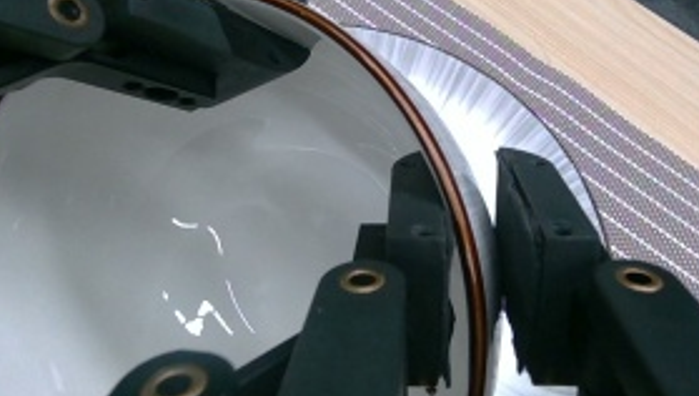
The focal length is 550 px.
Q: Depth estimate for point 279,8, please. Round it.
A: Around 0.10 m.
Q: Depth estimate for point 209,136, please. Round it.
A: Around 0.14 m.
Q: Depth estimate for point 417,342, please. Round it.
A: Around 0.07 m.
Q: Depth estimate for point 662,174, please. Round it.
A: Around 0.25 m.
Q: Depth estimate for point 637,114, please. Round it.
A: Around 0.27 m.
